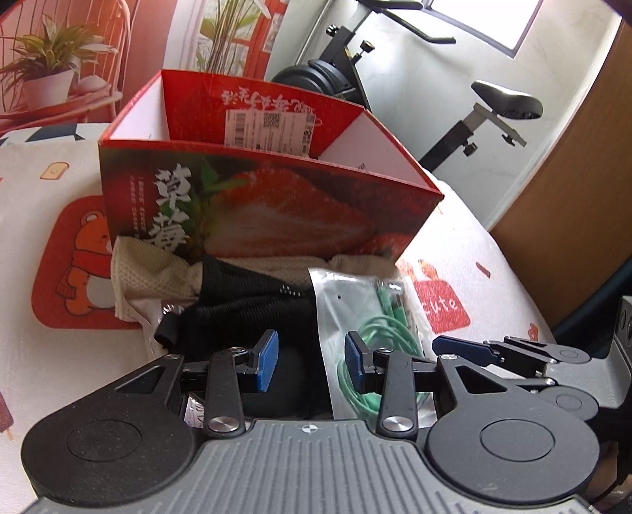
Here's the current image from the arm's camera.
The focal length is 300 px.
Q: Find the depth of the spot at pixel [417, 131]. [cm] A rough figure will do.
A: The spot at pixel [417, 131] sits about 112 cm away.
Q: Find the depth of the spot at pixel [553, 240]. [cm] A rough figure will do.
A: The spot at pixel [553, 240] sits about 47 cm away.
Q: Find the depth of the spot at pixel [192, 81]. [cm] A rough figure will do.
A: The spot at pixel [192, 81] sits about 31 cm away.
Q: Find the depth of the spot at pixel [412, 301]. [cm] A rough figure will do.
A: The spot at pixel [412, 301] sits about 31 cm away.
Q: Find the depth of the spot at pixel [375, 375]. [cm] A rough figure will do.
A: The spot at pixel [375, 375] sits about 10 cm away.
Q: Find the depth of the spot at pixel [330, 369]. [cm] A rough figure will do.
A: The spot at pixel [330, 369] sits about 19 cm away.
